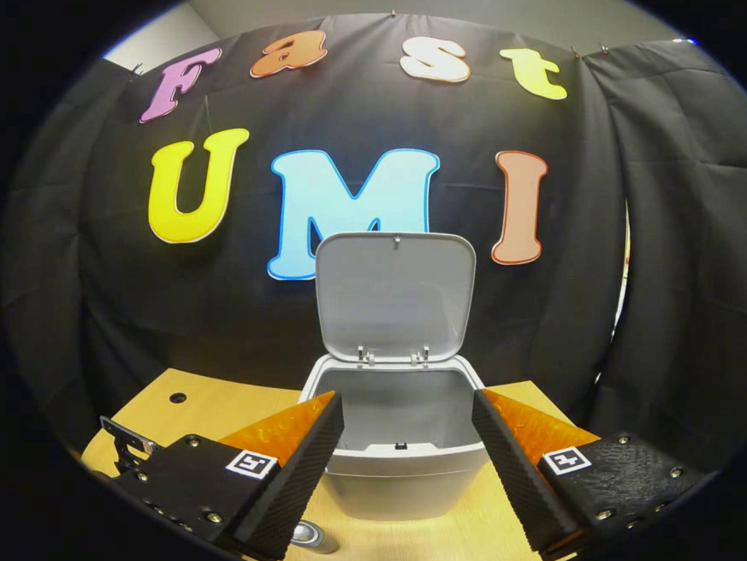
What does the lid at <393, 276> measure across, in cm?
18.3 cm
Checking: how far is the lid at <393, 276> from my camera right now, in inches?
12.2 in
